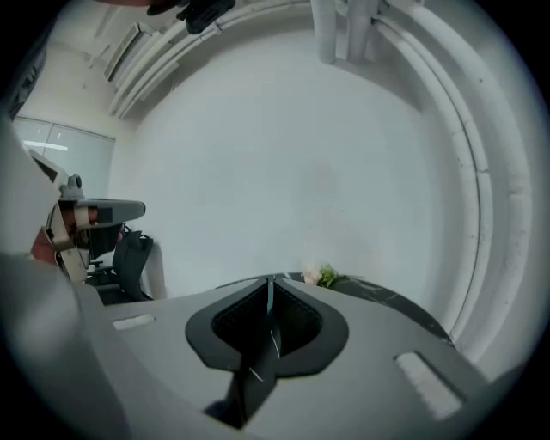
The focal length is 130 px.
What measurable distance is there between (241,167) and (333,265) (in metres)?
0.68

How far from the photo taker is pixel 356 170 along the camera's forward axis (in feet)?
1.70

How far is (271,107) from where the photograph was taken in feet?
1.97

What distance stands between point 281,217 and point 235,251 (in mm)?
326

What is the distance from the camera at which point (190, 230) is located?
2.586ft

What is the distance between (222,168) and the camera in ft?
2.29

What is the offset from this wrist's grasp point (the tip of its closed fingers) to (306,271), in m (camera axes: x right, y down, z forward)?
(0.135, 0.164, 0.389)

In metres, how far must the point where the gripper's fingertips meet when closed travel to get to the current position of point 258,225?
0.55

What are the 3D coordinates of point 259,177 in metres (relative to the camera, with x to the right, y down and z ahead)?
(-0.079, -0.208, 0.641)

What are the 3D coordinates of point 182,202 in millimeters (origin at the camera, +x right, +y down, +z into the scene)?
(-645, -112, 800)

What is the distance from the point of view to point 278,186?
0.62m

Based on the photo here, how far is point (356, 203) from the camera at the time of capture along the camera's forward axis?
0.53 m

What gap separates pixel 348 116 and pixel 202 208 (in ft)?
3.18

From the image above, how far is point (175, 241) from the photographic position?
0.84 m

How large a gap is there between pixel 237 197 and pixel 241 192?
30 mm

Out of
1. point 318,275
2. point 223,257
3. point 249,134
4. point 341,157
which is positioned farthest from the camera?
point 223,257

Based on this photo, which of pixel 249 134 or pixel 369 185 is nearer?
pixel 369 185

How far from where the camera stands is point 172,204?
2.738 feet

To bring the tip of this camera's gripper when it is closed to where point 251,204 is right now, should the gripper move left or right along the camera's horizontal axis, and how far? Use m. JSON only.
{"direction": "left", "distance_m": 0.113}

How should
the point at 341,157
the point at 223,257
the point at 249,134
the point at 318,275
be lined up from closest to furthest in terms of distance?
1. the point at 318,275
2. the point at 341,157
3. the point at 249,134
4. the point at 223,257

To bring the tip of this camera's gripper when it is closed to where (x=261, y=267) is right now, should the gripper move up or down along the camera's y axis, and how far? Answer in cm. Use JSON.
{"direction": "down", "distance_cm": 20.9}

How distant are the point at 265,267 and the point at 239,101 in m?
1.02

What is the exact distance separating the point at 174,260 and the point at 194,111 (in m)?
1.20

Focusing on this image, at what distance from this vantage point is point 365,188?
20.14 inches

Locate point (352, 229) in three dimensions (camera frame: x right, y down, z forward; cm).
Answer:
(35.3, 5.3, 53.6)

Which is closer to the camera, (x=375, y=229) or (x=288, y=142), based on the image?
(x=375, y=229)
